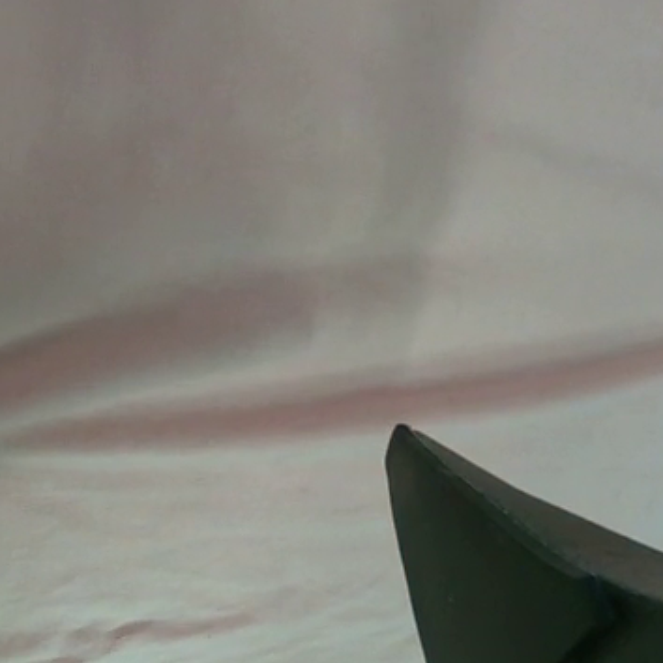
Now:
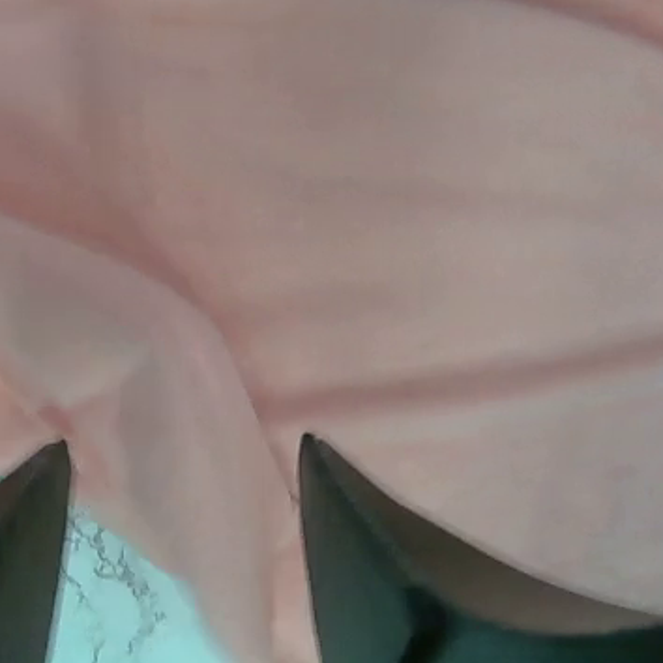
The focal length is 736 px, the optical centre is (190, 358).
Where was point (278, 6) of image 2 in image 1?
out of view
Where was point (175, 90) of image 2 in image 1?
out of view
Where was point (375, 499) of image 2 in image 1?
on the gripper
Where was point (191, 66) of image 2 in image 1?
out of view
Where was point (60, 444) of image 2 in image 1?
on the gripper
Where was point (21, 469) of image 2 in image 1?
on the gripper
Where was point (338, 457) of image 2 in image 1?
on the gripper
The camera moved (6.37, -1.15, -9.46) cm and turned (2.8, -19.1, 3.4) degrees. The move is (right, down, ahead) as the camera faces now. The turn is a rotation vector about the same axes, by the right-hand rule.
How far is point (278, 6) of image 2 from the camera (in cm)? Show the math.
In image 1: out of view, so can't triangulate
Depth ≈ 20.1 cm
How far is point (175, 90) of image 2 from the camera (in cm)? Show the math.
In image 1: out of view, so can't triangulate
Depth ≈ 20.6 cm
